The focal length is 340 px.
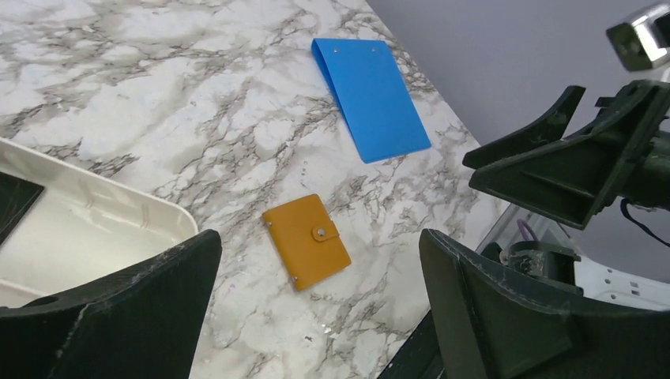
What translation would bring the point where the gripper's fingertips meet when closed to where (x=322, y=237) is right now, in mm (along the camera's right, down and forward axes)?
(-12, 36, 283)

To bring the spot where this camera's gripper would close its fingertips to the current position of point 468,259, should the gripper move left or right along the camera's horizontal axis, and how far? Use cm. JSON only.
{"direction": "right", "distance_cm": 4.7}

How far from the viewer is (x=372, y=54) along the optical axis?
24.32 inches

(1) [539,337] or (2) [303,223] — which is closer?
(1) [539,337]

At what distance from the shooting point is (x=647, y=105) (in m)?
0.206

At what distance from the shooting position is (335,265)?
1.402 ft

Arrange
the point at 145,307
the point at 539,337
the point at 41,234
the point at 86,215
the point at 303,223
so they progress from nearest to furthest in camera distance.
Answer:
the point at 539,337 → the point at 145,307 → the point at 41,234 → the point at 86,215 → the point at 303,223

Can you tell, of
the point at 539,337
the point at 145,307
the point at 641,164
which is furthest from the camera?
the point at 641,164

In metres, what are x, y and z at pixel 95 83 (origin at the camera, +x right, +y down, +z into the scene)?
(-0.286, -0.130, 0.397)

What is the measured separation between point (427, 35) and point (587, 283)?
54.0cm

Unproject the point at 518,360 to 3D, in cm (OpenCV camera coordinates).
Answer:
(3.8, 3.5, 7.2)

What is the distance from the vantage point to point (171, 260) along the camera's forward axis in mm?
104

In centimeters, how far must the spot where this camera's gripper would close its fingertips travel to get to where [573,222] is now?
18.9

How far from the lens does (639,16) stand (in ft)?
0.788

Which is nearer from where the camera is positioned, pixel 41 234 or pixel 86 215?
pixel 41 234

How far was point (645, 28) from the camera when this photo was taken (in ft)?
0.786

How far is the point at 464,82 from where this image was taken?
0.699m

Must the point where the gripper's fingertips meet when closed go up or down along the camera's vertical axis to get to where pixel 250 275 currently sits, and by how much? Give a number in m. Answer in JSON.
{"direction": "down", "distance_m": 0.075}

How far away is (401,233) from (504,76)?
379 mm

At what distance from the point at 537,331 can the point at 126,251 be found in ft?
1.242

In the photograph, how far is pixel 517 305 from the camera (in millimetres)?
72

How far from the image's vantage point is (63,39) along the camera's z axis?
40.1 centimetres

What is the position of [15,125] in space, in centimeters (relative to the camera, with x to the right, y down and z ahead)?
(-32.9, -6.9, 34.5)

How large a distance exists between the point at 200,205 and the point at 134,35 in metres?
0.251

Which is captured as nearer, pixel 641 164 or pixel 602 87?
pixel 641 164

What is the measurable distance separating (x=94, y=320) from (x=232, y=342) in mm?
322

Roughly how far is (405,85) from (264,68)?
0.923 feet
